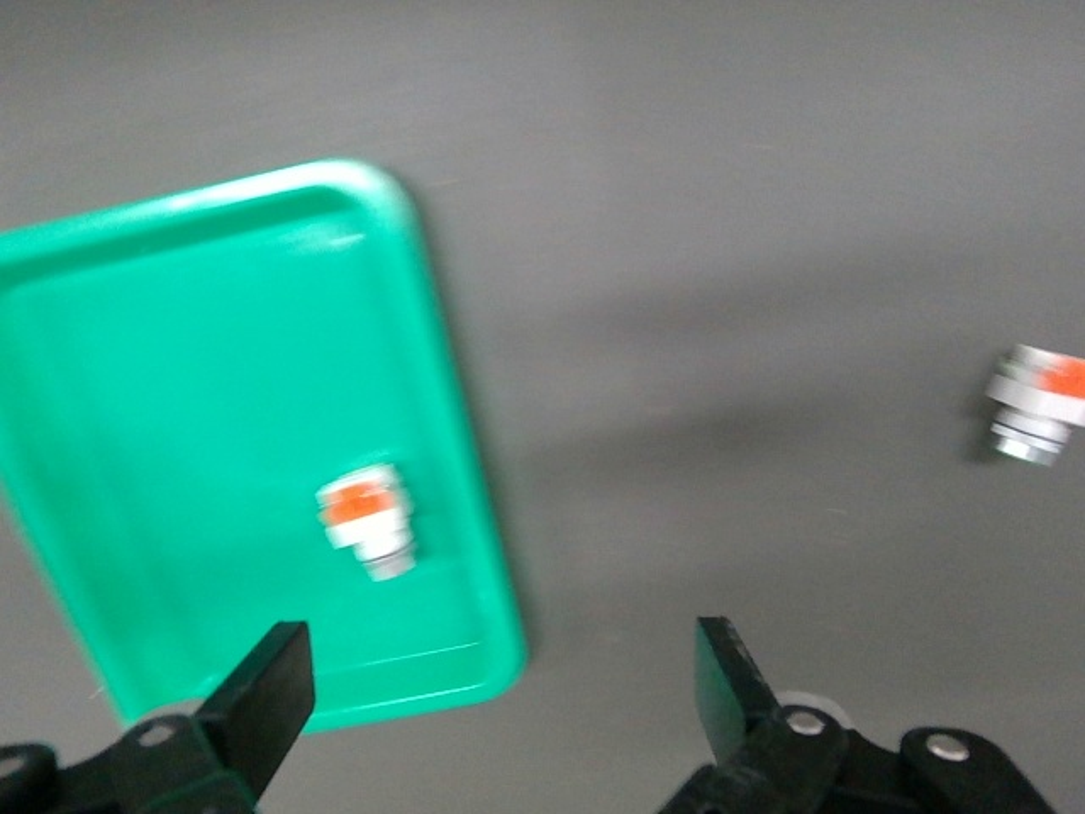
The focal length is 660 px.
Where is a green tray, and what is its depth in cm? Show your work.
Position in the image: (221, 348)
Opposite edges: (18, 520), (464, 415)
Size in pixels = sqrt((464 - 18)^2 + (520 - 415)^2) = 458 px
Actual size: about 26.8 cm
Depth = focal length * actual size / size in pixels = 660 * 26.8 / 458 = 38.6 cm
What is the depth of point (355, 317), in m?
0.373
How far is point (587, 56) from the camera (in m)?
0.334
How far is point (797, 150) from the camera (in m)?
0.348
